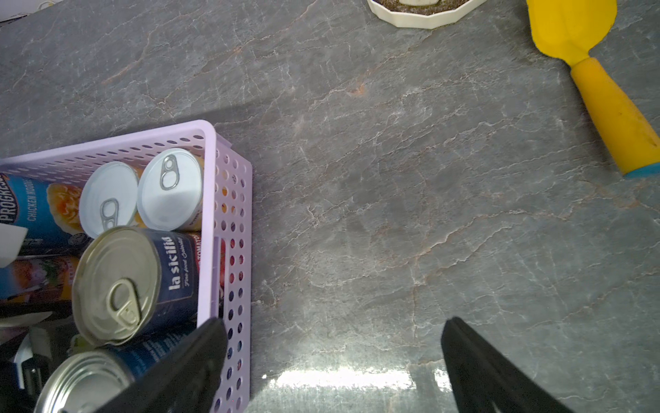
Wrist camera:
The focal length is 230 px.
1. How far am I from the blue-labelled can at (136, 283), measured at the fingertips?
14.5 centimeters
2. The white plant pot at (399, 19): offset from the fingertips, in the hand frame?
Right: 7.3 centimeters, up: 14.1 centimeters, forward: 24.7 centimeters
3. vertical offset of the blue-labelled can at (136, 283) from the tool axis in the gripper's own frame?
Down: 2.7 centimeters
